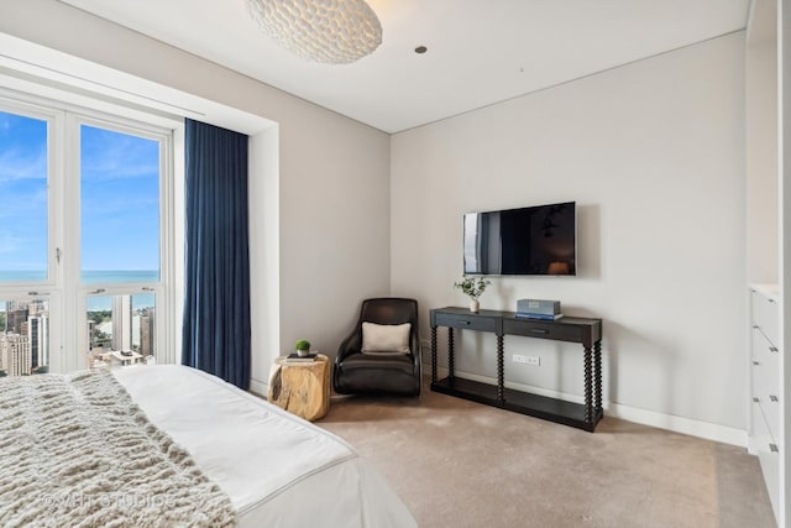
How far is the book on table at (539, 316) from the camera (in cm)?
304.8
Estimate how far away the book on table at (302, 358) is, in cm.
311.7
